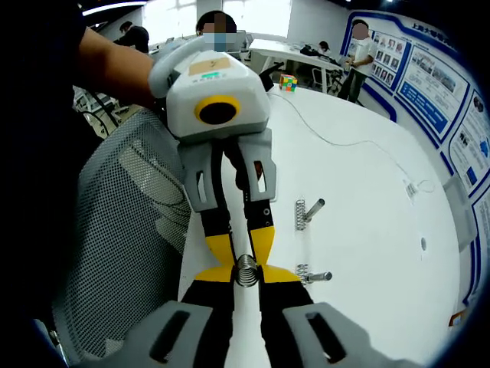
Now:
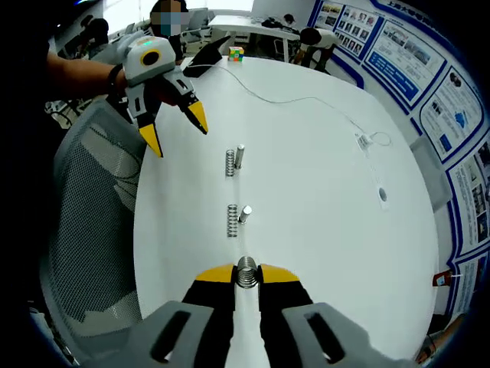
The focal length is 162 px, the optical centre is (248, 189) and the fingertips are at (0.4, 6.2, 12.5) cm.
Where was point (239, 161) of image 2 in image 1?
[312, 214]
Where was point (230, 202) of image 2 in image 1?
[300, 260]
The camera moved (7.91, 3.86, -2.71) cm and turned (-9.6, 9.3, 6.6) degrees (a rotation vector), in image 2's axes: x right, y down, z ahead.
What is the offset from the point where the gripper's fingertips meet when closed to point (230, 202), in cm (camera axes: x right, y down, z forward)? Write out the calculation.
Same point in image 1: (300, 260)
Lens distortion: too large to triangulate
Depth by eye ≈ 27.0 cm
Right of the camera = (x - centre x) × depth / focal length = (230 - 248) × 27.0 / 162 = -3.0 cm
Down from the camera = (y - centre y) × depth / focal length = (202 - 189) × 27.0 / 162 = 2.2 cm
Offset = (right, down, depth) - fingertips = (-3.0, 2.2, 27.0) - (0.4, 6.2, 12.5) = (-3.4, -4.0, 14.5) cm
Is that point where the fingertips would close? no
